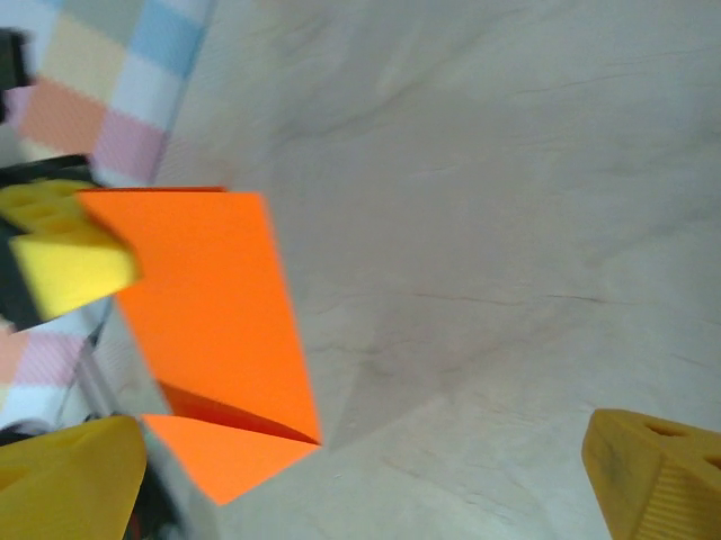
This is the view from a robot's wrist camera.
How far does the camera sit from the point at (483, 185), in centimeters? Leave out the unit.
25.2
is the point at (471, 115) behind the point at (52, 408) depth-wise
no
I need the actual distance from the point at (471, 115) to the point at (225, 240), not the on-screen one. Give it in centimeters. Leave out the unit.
19.1
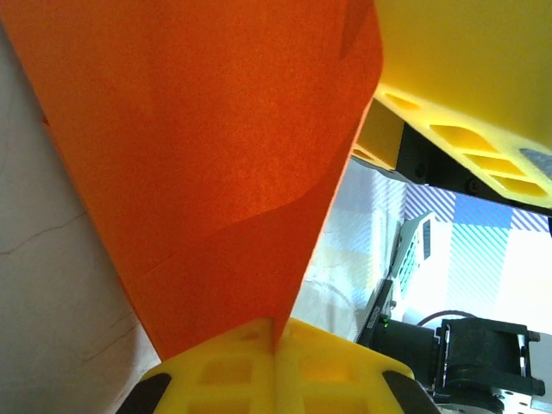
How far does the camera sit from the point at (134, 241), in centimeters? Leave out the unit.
8.0
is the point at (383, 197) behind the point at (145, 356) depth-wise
yes
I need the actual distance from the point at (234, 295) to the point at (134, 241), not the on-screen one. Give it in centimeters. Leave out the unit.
3.0
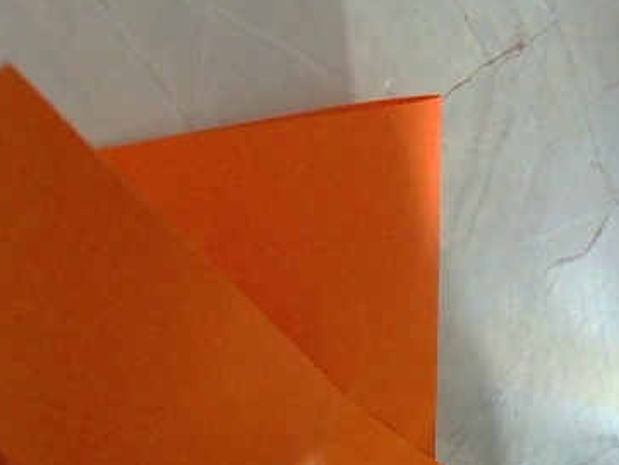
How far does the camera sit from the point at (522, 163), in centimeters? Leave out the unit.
12.3
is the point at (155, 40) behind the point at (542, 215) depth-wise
no
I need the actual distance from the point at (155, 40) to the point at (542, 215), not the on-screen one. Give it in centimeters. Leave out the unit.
8.8
